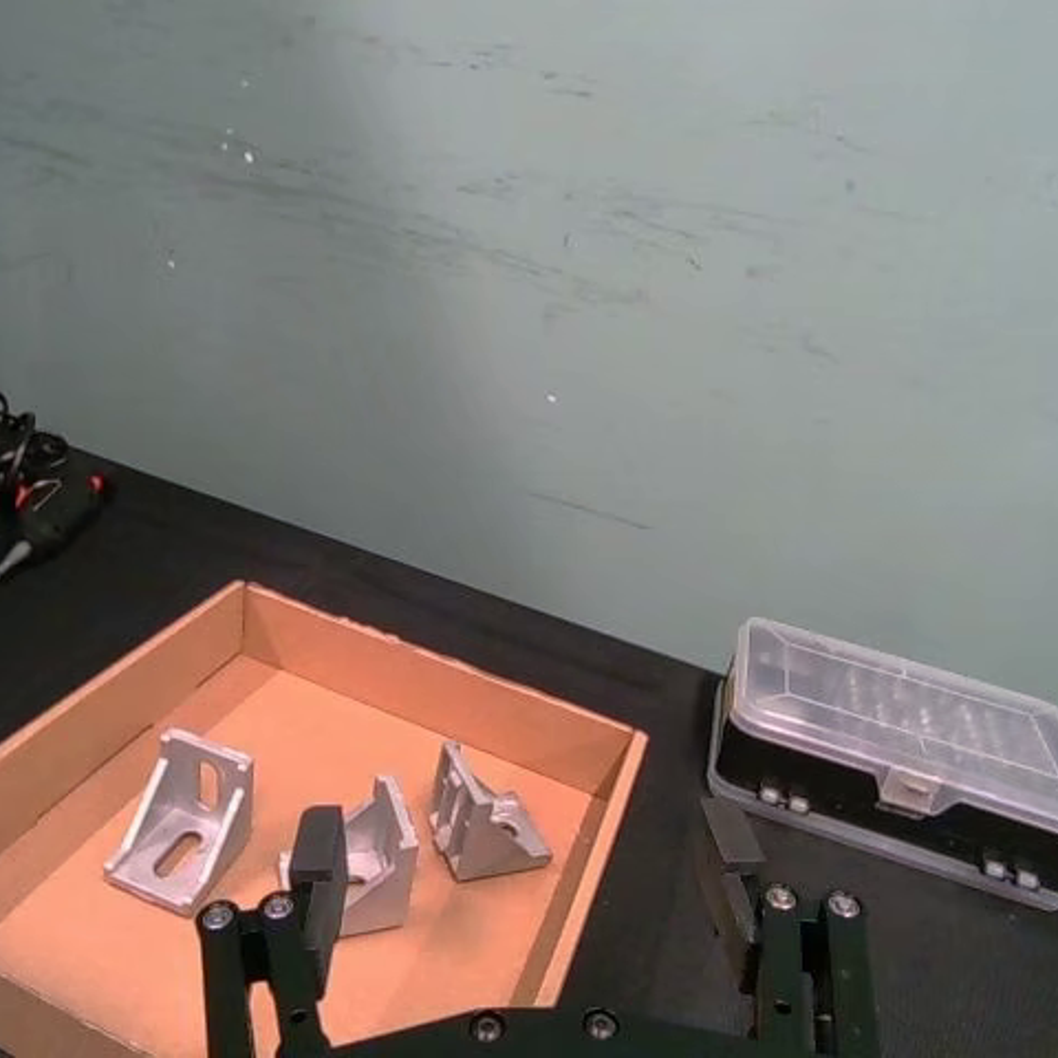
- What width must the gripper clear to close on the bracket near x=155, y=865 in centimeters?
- ~3.9 centimeters.
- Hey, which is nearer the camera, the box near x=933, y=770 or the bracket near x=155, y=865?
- The bracket.
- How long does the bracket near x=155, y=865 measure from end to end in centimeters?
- ~5.5 centimeters.
